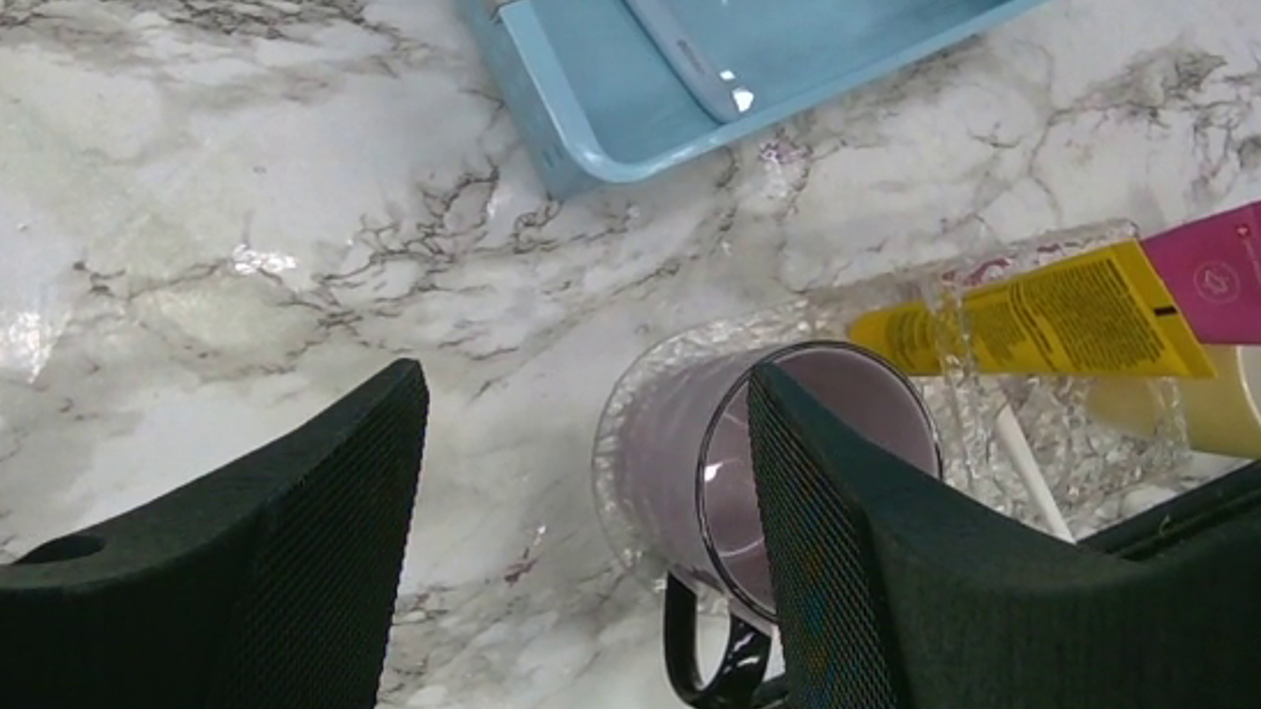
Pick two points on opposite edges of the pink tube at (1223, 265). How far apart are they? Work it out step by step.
Actual size ≈ 4.1 cm
Edge pixels: (1206, 219), (1251, 342)
Size in the image = √((1251 − 1206)² + (342 − 219)²) = 131 px
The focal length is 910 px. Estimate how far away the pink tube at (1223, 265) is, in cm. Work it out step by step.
Distance from the camera = focal length × actual size / size in the image = 910 × 4.1 / 131 = 28.5 cm
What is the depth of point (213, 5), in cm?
32.5
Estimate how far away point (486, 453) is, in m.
0.337
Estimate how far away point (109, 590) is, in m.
0.060
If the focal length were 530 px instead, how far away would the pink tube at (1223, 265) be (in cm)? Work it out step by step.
Distance from the camera = focal length × actual size / size in the image = 530 × 4.1 / 131 = 16.6 cm
